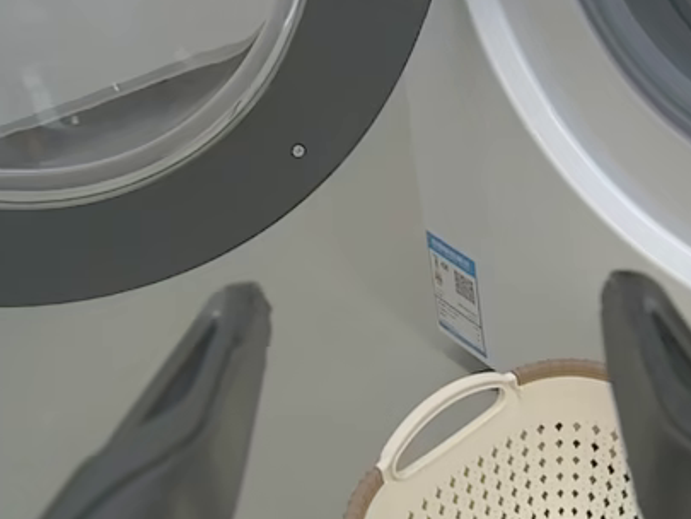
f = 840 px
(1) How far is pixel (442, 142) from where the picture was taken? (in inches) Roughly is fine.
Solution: About 24in
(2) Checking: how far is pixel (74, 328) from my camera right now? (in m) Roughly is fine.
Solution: About 0.90m
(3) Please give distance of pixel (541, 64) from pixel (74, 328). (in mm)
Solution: About 589mm
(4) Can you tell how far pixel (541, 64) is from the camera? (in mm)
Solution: About 507mm
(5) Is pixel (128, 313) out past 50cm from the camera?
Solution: Yes
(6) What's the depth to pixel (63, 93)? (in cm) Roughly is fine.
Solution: About 42cm
